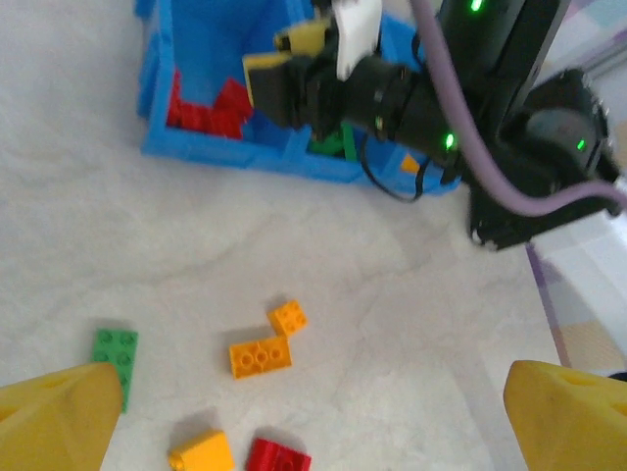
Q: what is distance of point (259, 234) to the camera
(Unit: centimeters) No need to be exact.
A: 45 centimeters
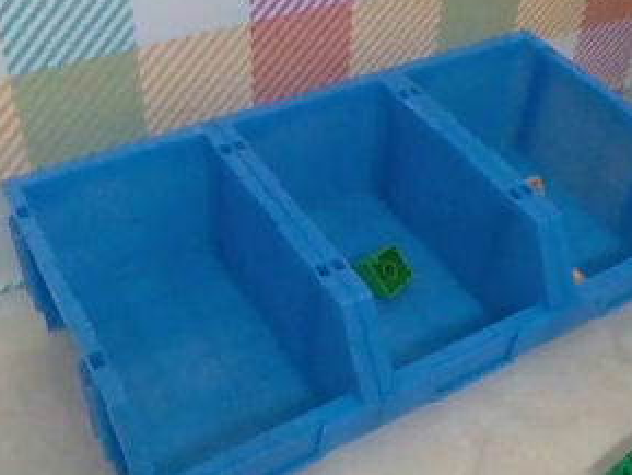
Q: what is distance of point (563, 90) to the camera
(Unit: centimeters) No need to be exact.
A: 72 centimeters
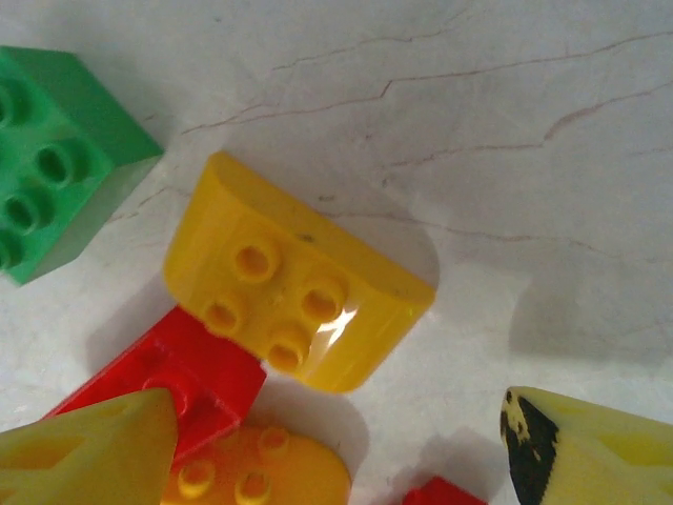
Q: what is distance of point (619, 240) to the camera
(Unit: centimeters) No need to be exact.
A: 9 centimeters
